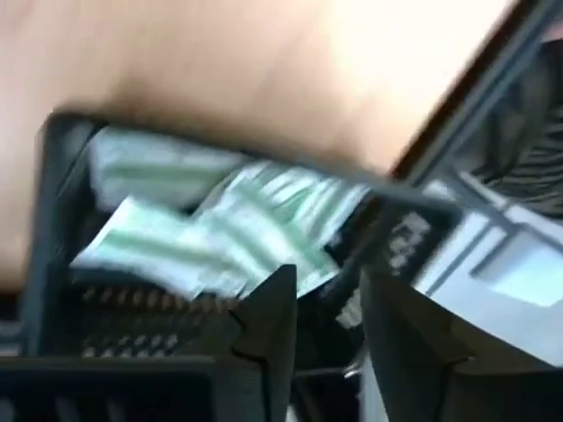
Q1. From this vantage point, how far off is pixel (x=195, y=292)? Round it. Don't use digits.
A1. Eight inches

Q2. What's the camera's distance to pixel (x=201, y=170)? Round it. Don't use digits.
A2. Six inches

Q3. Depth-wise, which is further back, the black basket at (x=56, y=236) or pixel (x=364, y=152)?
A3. Pixel (x=364, y=152)

